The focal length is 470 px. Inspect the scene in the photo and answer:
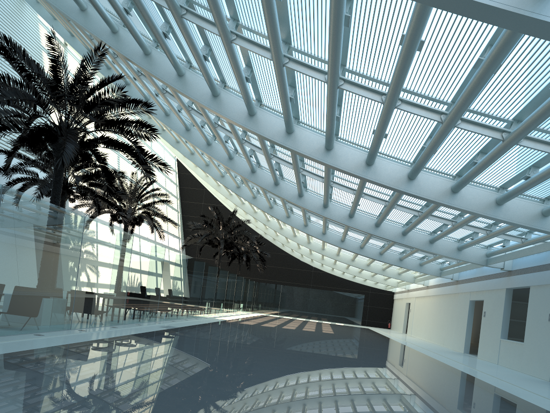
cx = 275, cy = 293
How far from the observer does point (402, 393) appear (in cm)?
789

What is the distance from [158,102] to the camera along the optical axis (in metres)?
15.9

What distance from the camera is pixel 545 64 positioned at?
25388 millimetres

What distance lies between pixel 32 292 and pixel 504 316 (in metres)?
14.4

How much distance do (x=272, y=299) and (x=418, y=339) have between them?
49.3ft

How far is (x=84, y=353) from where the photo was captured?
7.99 m

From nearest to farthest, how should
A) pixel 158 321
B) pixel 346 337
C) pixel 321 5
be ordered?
1. pixel 321 5
2. pixel 158 321
3. pixel 346 337

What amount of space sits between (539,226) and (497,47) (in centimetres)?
590

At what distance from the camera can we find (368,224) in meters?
16.2

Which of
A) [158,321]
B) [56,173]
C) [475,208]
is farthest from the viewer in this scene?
[158,321]

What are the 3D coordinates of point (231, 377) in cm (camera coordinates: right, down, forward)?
(-69, 132, 738)

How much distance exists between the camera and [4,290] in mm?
8385

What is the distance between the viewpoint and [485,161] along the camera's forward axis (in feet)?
26.4

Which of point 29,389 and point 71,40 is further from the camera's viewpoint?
point 71,40

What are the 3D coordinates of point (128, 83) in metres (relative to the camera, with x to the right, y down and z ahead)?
(-5.37, -7.67, 17.11)

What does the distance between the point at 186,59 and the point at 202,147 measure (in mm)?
6205

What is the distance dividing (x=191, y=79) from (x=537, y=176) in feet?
24.6

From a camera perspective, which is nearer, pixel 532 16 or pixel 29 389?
pixel 532 16

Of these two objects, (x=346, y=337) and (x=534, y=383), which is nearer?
(x=534, y=383)

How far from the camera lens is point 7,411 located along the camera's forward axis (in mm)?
4245

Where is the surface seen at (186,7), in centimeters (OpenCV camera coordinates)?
(-144, -465, 763)

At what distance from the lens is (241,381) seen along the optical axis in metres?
7.20

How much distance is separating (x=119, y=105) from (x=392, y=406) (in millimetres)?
9457
